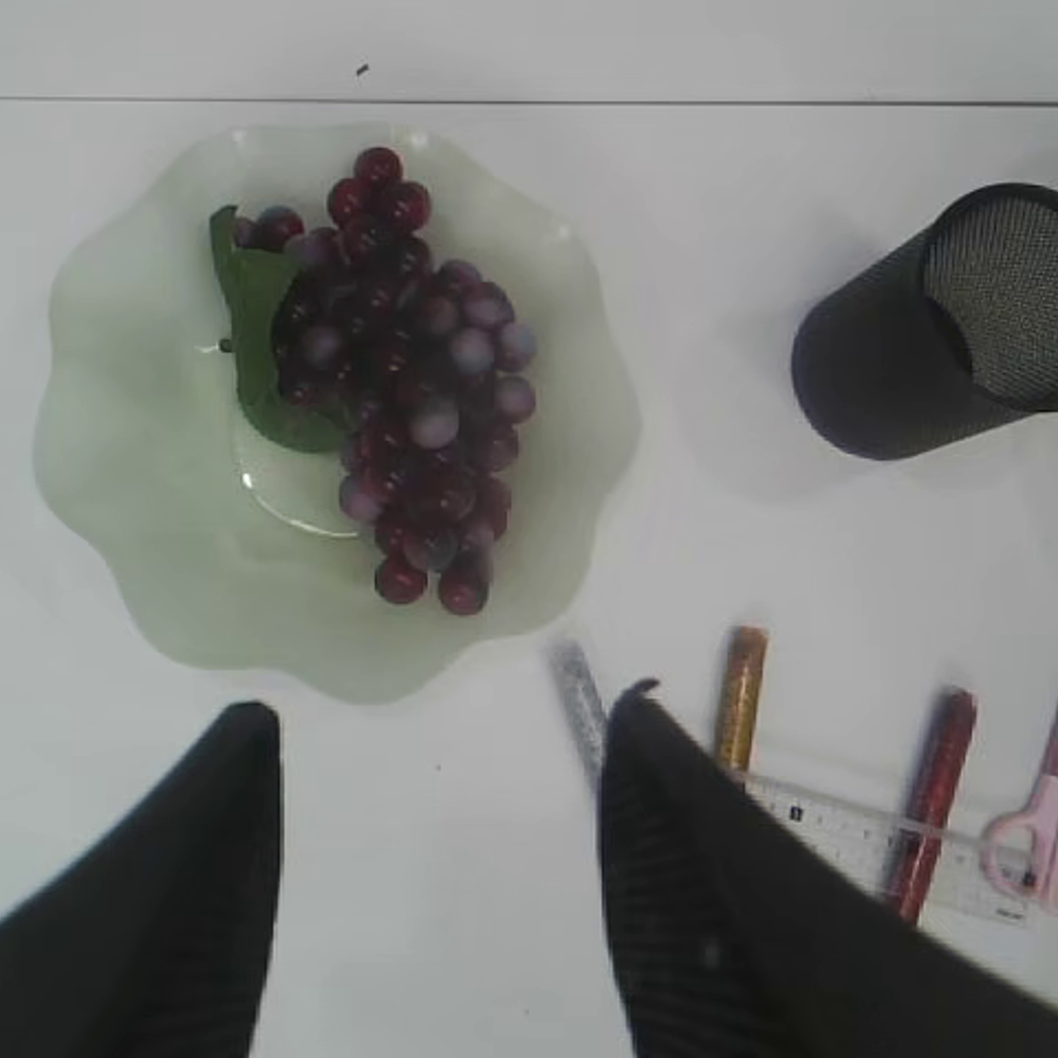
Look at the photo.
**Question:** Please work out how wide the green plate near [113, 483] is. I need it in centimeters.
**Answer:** 21.4 cm.

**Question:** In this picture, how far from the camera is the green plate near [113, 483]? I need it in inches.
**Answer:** 15.7 in.

